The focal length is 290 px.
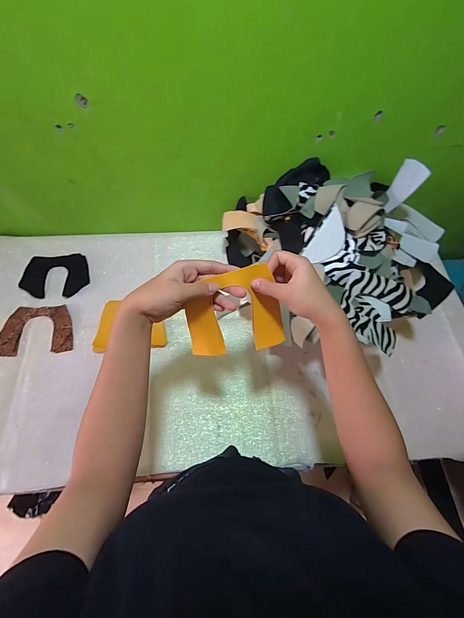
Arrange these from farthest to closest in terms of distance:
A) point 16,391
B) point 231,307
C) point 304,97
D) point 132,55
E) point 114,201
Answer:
1. point 114,201
2. point 16,391
3. point 304,97
4. point 132,55
5. point 231,307

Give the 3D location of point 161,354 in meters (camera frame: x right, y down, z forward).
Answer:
(-0.161, 0.106, 0.675)

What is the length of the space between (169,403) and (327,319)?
1.332 ft

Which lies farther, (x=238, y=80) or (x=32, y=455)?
(x=32, y=455)

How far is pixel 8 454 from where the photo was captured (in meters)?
0.576

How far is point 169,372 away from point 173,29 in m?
0.605

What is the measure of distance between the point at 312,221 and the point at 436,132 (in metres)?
0.335

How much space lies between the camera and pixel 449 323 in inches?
28.00

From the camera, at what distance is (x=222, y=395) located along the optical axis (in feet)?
2.071

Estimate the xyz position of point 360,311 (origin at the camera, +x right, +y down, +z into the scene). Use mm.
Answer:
(238, 4, 542)

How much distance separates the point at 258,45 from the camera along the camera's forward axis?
48.0cm

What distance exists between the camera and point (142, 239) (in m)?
0.832

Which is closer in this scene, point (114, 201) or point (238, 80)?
point (238, 80)

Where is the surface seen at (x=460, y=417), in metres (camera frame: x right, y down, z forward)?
(0.482, 0.228, 0.618)

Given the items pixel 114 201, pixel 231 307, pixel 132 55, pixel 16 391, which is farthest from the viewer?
pixel 114 201

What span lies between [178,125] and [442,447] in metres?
0.839

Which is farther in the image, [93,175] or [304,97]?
[93,175]

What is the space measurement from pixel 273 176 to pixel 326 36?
253 millimetres

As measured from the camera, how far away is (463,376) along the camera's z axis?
65.0 cm

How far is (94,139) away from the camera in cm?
59.8

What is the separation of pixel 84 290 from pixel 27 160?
0.978 ft

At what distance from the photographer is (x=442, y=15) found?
466 mm

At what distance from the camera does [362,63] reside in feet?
1.678
